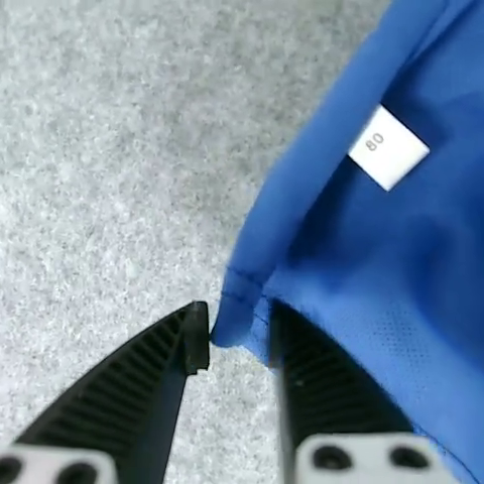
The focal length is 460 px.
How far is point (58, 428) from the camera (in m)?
0.08
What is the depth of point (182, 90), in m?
0.14
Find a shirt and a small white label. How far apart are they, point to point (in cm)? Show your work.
Shirt: pixel (417, 262), depth ≈ 12.3 cm
Small white label: pixel (387, 149), depth ≈ 12.1 cm
Offset in the image plane ≈ 3.1 cm
Depth offset = 12.3 - 12.1 = 0.2 cm
Total distance = √(offset in the image plane² + depth offset²) = √(3.1² + 0.2²) = 3.1 cm
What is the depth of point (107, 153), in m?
0.16
